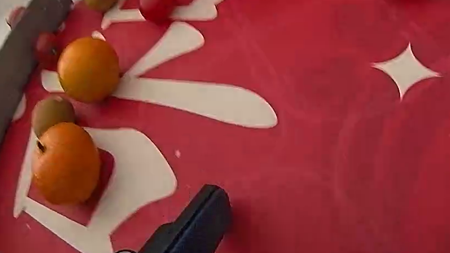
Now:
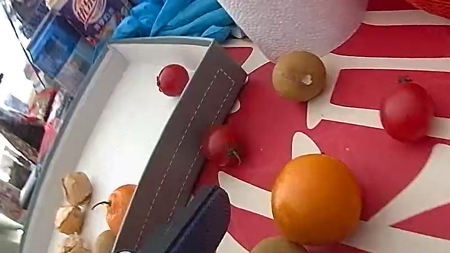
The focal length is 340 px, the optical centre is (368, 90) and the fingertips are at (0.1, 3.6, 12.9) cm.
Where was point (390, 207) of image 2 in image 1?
[137, 66]
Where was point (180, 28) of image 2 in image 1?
out of view
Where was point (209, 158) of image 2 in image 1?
[37, 61]
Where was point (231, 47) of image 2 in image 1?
out of view
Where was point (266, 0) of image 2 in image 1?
out of view
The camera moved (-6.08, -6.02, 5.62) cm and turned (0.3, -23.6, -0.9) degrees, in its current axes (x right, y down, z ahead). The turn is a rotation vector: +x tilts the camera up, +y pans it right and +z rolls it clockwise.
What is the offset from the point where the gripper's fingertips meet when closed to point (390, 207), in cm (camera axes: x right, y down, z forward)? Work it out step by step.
Same point in image 1: (137, 66)
Lens distortion: large, but it has little effect on this depth
With the camera's turn undone = (137, 66) rotated by (-0.3, 23.6, 0.9) degrees = (305, 69)
Disparity in y = 69 - 207 = -138 px
Pixels from centre = 69 - 90 = -21 px
Depth = (focal length * move down - pixels from centre * move ahead) / disparity = (340 * (-6.02) - (-21) * 5.62) / (-138) = (-2046.8 - (-118.02)) / (-138) = -1928.78 / (-138) = 14.0 cm
Right of the camera: about 0.9 cm
Down from the camera: about 5.0 cm
Offset = (right, down, depth) - fingertips = (0.9, 5.0, 14.0) - (0.1, 3.6, 12.9) = (0.8, 1.4, 1.1) cm
Between the fingers? maybe
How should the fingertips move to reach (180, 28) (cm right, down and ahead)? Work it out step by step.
Same point in image 1: out of view, so can't triangulate
Estimated depth: about 23.3 cm
Right of the camera: about -14.7 cm
Down from the camera: about -4.8 cm
Offset = (right, down, depth) - fingertips = (-14.7, -4.8, 23.3) - (0.1, 3.6, 12.9) = (-14.8, -8.4, 10.4) cm
Between the fingers? no
